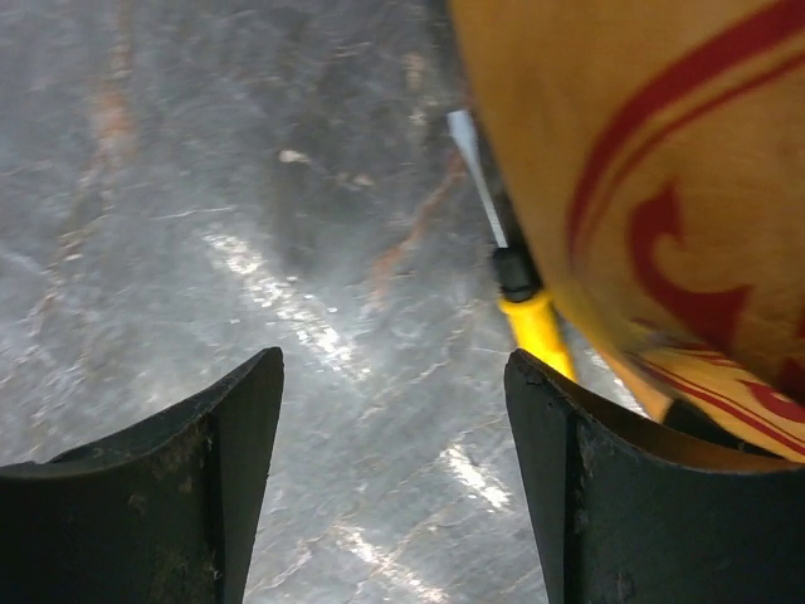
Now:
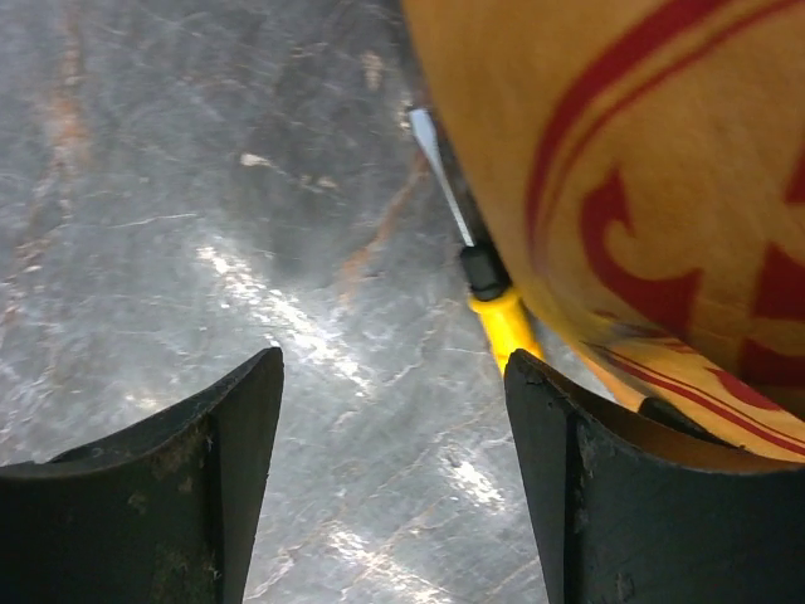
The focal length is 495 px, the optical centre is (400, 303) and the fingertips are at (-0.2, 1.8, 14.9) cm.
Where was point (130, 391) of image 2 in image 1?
[160, 381]
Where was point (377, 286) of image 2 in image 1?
[408, 284]
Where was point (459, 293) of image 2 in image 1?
[489, 294]
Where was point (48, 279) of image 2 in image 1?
[87, 268]
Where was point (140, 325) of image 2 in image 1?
[174, 316]
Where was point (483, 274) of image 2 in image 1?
[515, 276]
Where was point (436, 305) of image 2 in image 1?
[465, 304]
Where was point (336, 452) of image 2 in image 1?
[359, 447]
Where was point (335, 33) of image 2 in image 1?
[379, 33]
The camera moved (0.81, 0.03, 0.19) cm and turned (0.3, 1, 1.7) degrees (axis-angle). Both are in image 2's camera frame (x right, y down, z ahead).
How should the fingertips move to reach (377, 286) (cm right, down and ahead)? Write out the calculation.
Same point in image 1: (408, 284)
Lens distortion: small
Without the rotation = (408, 284) rotated by (-0.3, -1, -1.7) degrees = (399, 286)
Disparity in x = 399 − 377 = 22 px
Pixels from centre = 399 − 400 = -1 px
Depth = (focal length × move right − pixels from centre × move ahead) ÷ disparity = (495 × 0.81 − (-1) × 0.19) ÷ 22 = (400.95 − (-0.19)) ÷ 22 = 401.14 ÷ 22 = 18.2 cm
Right of the camera = (x − centre x) × depth ÷ focal length = (377 − 400) × 18.2 ÷ 495 = -0.8 cm
Down from the camera = (y − centre y) × depth ÷ focal length = (286 − 303) × 18.2 ÷ 495 = -0.6 cm
From the fingertips = (right, down, depth) − fingertips = (-0.8, -0.6, 18.2) − (-0.2, 1.8, 14.9) = (-0.6, -2.4, 3.3) cm
Between the fingers? no
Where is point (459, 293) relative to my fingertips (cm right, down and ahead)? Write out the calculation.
Same point in image 1: (489, 294)
Lens distortion: small
Without the rotation = (489, 294) rotated by (-0.3, -1, -1.7) degrees = (480, 294)
Disparity in x = 480 − 459 = 21 px
Pixels from centre = 480 − 400 = 80 px
Depth = (focal length × move right − pixels from centre × move ahead) ÷ disparity = (495 × 0.81 − 80 × 0.19) ÷ 21 = (400.95 − 15.2) ÷ 21 = 385.75 ÷ 21 = 18.4 cm
Right of the camera = (x − centre x) × depth ÷ focal length = (459 − 400) × 18.4 ÷ 495 = 2.2 cm
Down from the camera = (y − centre y) × depth ÷ focal length = (293 − 303) × 18.4 ÷ 495 = -0.4 cm
From the fingertips = (right, down, depth) − fingertips = (2.2, -0.4, 18.4) − (-0.2, 1.8, 14.9) = (2.4, -2.2, 3.5) cm
Between the fingers? no
